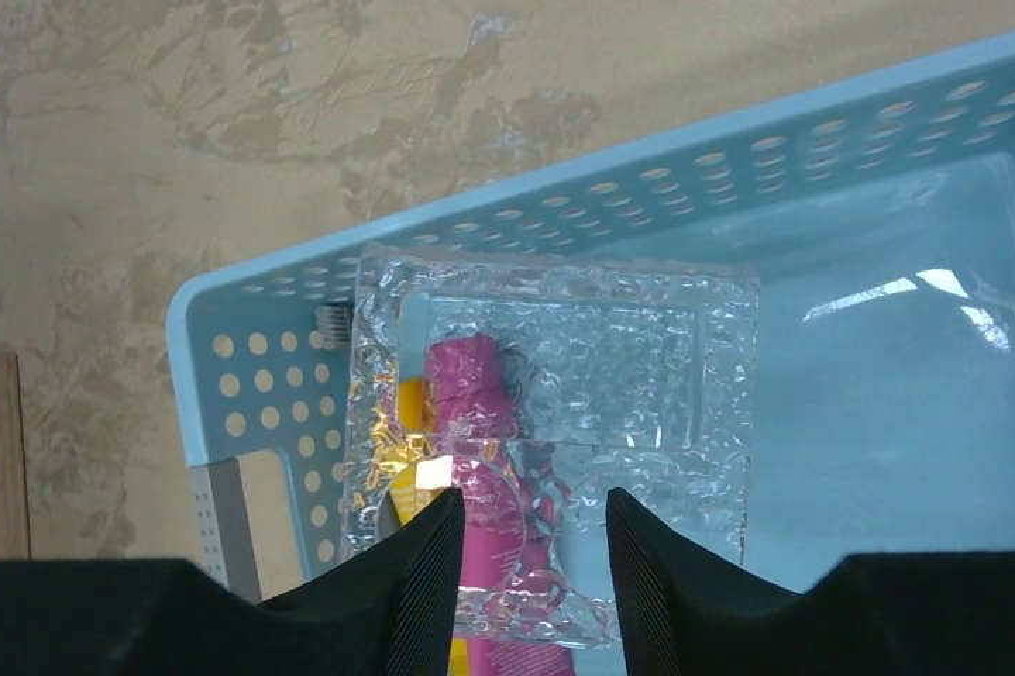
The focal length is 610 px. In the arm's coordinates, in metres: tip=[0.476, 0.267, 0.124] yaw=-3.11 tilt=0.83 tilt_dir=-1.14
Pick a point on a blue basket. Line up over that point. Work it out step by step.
Blue basket: at (918, 189)
Going straight down, the gripper lands at: (638, 438)
Gap right in the picture ≈ 0.097 m
Gap up in the picture ≈ 0.089 m
Picture right, in the arm's axes = (cos(yaw), sin(yaw)) = (cos(-3.11), sin(-3.11)) = (-1.000, -0.032)
Picture up, in the arm's axes = (-sin(yaw), cos(yaw)) = (0.032, -1.000)
Move = gap right × picture right + gap up × picture up = 0.097 × (-1.000, -0.032) + 0.089 × (0.032, -1.000) = (-0.094, -0.092) m
Target = tip + move = (0.476, 0.267) + (-0.094, -0.092) = (0.382, 0.175) m
Length of the move = √((-0.094)² + (-0.092)²) = 0.132 m
Already lined up (within 0.02 m)? 0.132 ≥ 0.02, so no
